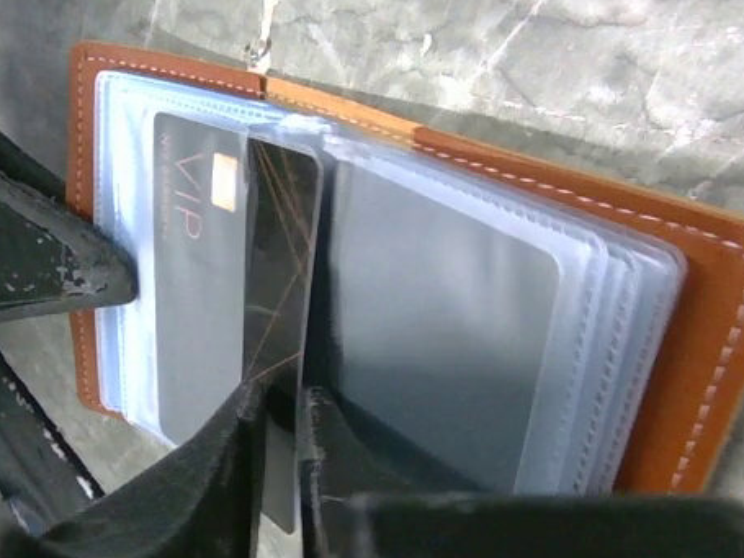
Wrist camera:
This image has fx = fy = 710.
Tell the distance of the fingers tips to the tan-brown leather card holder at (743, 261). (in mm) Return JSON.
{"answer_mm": 89}

